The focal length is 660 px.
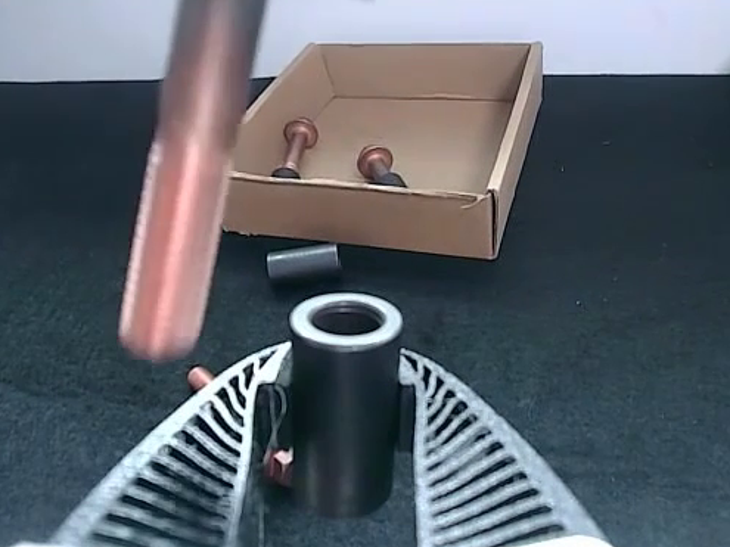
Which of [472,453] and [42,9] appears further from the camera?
[42,9]

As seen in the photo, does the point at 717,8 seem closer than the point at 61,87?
Yes

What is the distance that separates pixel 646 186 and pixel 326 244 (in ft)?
0.558

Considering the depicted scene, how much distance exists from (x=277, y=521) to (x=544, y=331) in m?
0.133

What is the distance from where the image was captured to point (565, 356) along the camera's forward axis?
0.889ft

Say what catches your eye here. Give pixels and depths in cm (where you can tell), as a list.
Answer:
- loose sleeve (301, 261): 32.2 cm
- dark sleeve (344, 406): 11.5 cm
- small loose bolt (198, 378)
- box (488, 213): 30.0 cm

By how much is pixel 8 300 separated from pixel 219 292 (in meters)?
0.118

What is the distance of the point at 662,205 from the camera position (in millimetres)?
332

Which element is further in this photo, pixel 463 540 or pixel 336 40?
pixel 336 40

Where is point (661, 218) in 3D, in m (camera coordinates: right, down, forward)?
(0.146, -0.027, 0.324)

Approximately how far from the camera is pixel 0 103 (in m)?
0.564

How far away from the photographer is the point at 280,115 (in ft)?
1.354

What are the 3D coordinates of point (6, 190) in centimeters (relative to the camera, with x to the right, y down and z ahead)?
(-23.8, -5.5, 44.9)

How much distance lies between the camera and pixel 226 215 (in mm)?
359

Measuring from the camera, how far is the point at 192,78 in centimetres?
8.0

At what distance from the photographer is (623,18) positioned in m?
0.410

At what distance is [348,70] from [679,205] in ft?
0.776

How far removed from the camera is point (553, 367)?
0.267 m
